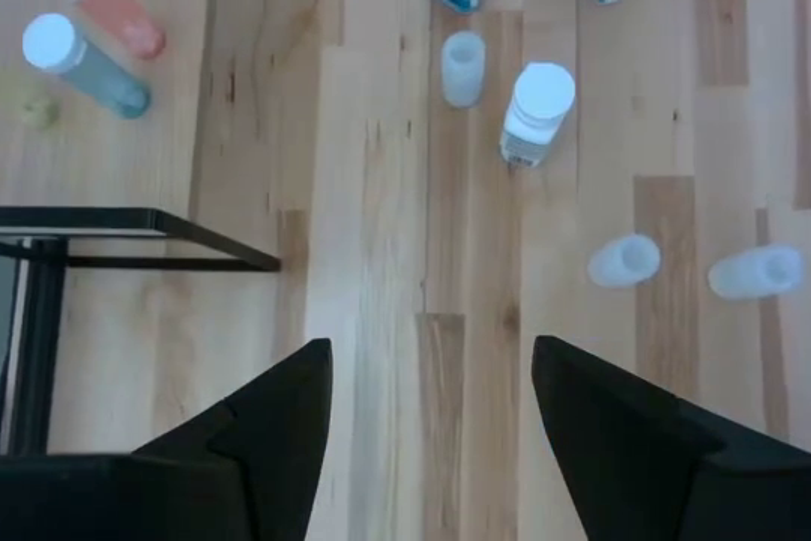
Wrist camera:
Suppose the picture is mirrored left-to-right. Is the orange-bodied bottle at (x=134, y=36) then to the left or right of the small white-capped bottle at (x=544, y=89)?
Right
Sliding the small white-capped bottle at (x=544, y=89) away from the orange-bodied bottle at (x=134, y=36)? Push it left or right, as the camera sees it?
Right
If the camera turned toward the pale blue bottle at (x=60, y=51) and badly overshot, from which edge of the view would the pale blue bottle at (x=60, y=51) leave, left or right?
Right
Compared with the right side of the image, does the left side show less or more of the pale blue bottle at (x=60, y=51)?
More
